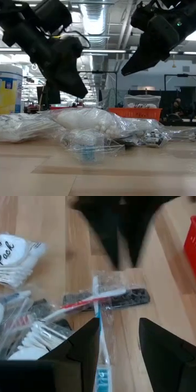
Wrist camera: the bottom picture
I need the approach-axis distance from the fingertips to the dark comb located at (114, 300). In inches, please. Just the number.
5.5

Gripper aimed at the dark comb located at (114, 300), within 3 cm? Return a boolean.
False

